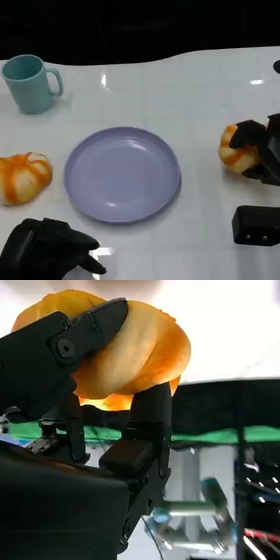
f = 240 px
Does point [223, 399] appear deeper in the image than point [217, 451]?
no

Give me the depth of point [188, 417]. (Unit: cm) No need to be exact.
roughly 72 cm

Say the depth of point [254, 327]. (Unit: cm) No need to be exact.
roughly 23 cm

What distance is point [239, 445] from the camera at (cm)? No need to be exact.
roughly 73 cm

How far do you reckon point [266, 357] is from point [217, 451] (cm)? No need to be exact.
roughly 108 cm

